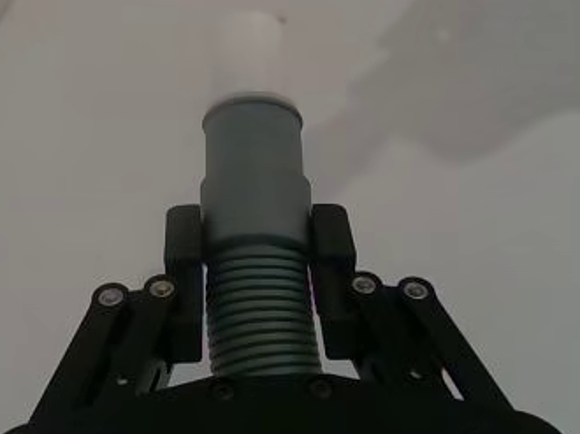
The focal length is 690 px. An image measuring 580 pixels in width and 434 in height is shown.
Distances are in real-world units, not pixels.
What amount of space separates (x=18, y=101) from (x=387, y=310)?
0.21 metres

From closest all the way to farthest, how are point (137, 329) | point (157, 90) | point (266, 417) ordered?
1. point (266, 417)
2. point (137, 329)
3. point (157, 90)

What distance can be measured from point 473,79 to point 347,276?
0.15m

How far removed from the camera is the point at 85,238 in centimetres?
24.5

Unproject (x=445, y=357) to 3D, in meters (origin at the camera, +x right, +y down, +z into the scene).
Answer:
(0.027, 0.025, 0.128)

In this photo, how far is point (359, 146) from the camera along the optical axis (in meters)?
0.25

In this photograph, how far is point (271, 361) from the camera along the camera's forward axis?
0.14 m

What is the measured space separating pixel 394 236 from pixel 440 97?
0.210 feet

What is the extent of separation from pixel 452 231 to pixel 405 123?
48mm

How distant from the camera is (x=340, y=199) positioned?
0.795ft

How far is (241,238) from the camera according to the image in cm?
14.9

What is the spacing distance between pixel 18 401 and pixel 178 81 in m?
0.14

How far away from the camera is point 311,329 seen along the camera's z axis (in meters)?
0.15

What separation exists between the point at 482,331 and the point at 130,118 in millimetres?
154

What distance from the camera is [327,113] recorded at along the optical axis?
26.5 centimetres

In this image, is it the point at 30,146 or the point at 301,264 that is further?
the point at 30,146

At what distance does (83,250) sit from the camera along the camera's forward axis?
0.795 feet

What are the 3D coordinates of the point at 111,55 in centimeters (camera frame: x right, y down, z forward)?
(-7.9, -7.2, 29.7)

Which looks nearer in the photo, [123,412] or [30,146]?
[123,412]

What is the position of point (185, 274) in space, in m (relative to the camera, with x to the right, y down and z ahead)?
(-0.022, 0.012, 0.144)

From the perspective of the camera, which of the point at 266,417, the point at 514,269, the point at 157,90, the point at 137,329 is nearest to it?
the point at 266,417

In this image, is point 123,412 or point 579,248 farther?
point 579,248

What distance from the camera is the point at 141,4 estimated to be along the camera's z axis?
0.31 metres
